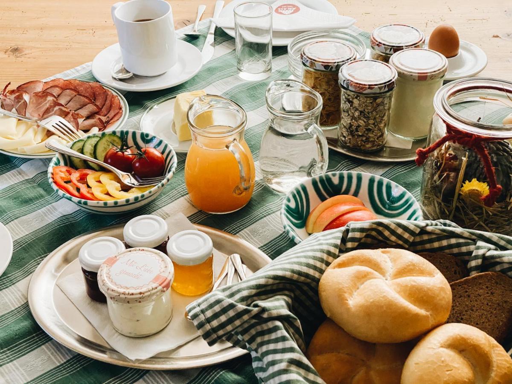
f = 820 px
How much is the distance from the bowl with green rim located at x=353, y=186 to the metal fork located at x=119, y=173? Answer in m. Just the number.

0.282

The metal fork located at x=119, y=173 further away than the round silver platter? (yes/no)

yes

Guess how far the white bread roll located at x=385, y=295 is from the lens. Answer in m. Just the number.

0.685

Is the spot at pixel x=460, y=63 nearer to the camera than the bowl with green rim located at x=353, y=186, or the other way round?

bowl with green rim located at x=353, y=186

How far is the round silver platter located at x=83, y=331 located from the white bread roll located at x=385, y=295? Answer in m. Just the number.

0.324

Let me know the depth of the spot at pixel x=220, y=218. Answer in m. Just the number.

0.986

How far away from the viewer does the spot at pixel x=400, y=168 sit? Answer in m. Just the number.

1.051

